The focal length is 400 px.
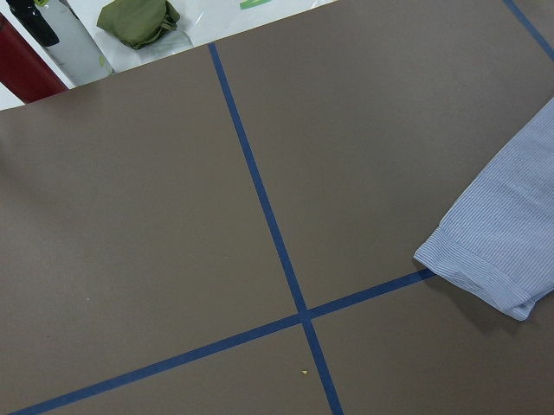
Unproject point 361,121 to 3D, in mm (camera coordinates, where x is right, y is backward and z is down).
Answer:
(99, -476, -105)

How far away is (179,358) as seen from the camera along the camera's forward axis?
0.392 meters

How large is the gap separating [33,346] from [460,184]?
1.567 feet

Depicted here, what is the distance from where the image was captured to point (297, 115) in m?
0.483

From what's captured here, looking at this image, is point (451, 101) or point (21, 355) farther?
point (451, 101)

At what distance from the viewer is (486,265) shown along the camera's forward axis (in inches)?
15.41

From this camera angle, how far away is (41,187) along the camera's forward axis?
46.5 cm

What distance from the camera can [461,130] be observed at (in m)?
0.466

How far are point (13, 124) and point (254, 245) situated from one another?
34.4cm

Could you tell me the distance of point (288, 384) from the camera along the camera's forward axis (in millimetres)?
380

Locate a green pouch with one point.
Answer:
[134,22]

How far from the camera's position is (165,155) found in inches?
18.61

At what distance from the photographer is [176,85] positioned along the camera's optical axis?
0.507m

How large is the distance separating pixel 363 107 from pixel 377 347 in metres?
0.272

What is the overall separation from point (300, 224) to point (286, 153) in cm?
8.8

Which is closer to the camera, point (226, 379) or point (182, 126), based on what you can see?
point (226, 379)

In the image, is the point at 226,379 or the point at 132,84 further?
the point at 132,84

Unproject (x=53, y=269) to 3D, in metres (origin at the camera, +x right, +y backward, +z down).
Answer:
(-0.240, -0.430, 0.064)
